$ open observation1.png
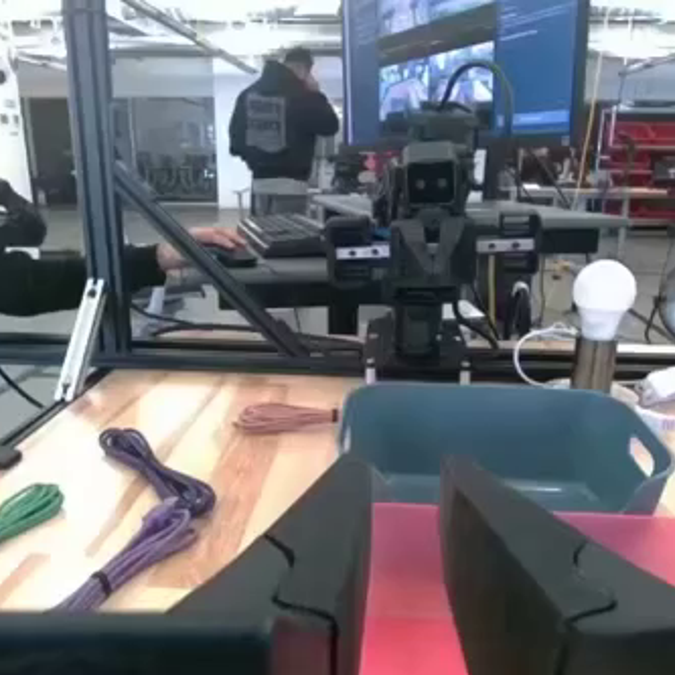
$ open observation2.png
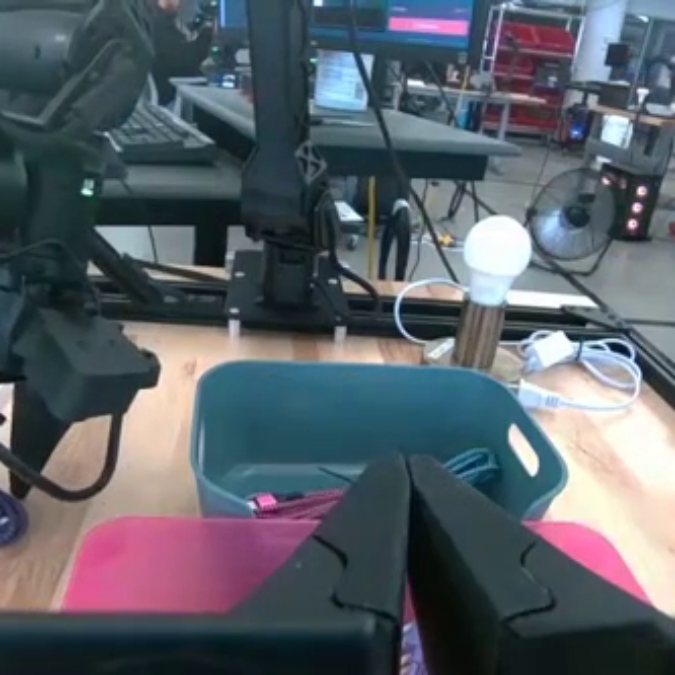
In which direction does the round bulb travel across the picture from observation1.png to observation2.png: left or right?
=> left
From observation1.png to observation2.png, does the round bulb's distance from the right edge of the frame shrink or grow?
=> grow
